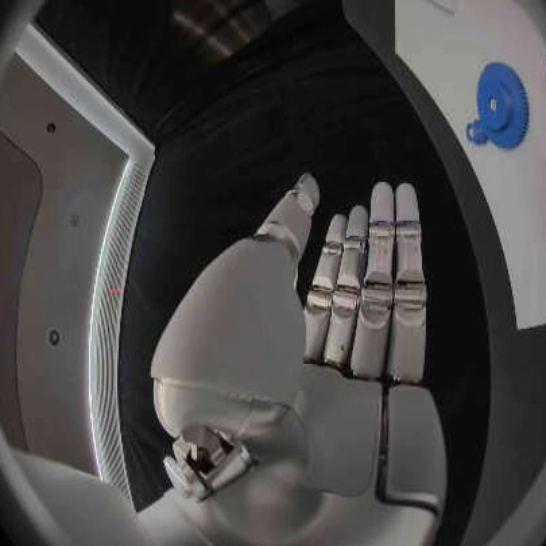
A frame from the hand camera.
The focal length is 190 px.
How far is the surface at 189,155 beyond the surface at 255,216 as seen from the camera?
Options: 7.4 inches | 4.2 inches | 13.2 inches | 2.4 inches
13.2 inches
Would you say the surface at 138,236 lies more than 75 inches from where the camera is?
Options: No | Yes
No
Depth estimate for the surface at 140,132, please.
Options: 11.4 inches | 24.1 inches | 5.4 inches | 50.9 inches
50.9 inches
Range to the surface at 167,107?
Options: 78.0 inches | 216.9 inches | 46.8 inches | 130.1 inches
46.8 inches
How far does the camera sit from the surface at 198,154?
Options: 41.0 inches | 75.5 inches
41.0 inches
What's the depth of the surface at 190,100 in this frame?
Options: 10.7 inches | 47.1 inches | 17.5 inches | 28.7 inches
47.1 inches
